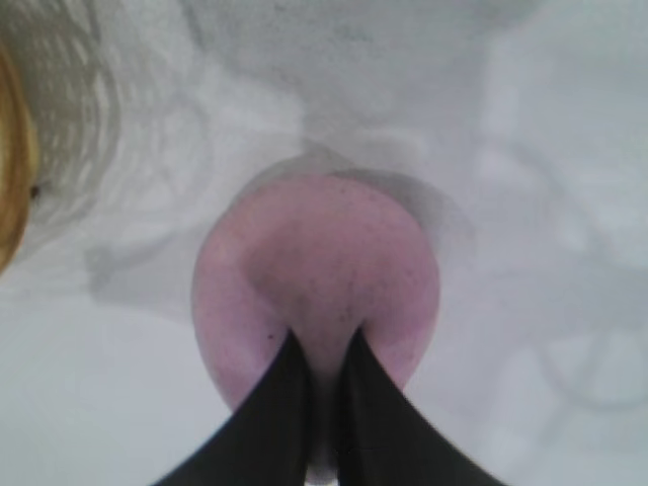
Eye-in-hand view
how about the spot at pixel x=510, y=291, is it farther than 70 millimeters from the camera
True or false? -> true
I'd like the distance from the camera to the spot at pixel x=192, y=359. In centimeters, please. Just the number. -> 18.0
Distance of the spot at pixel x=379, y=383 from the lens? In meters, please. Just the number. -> 0.095
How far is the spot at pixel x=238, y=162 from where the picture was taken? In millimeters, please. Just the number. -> 155
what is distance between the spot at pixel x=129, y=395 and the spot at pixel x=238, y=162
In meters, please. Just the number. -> 0.099
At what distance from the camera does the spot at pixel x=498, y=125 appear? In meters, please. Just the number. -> 0.147
